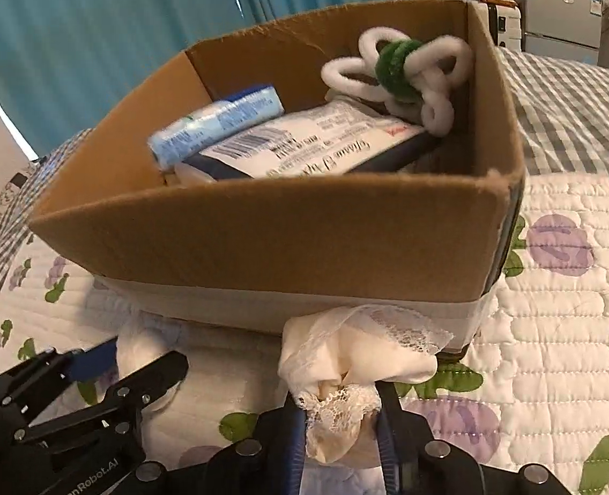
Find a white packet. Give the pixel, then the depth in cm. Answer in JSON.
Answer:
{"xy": [310, 143], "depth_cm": 13.8}

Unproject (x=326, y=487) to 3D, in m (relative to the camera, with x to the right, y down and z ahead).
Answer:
(0.007, 0.105, 0.118)

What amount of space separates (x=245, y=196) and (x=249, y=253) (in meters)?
0.023

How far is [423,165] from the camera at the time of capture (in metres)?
0.150

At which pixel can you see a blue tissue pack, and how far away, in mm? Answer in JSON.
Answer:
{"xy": [218, 121], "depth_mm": 155}

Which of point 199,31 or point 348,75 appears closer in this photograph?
point 348,75

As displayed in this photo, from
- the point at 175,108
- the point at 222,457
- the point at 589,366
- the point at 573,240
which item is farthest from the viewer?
the point at 175,108

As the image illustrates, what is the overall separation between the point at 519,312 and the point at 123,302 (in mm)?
268

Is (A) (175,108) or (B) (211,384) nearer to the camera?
(B) (211,384)

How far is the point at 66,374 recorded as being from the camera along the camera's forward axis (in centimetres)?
15.5

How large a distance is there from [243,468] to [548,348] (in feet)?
0.465

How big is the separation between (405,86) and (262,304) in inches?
5.21

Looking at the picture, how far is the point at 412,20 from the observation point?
16.6 centimetres

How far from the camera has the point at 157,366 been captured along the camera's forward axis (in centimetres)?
16.0

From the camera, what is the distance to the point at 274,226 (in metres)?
0.077

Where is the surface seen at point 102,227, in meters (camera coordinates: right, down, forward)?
(-0.073, -0.010, 0.104)

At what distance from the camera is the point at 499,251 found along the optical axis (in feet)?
0.213

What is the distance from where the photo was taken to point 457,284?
0.076m

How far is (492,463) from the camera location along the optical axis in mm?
101

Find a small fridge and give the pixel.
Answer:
[562,20]
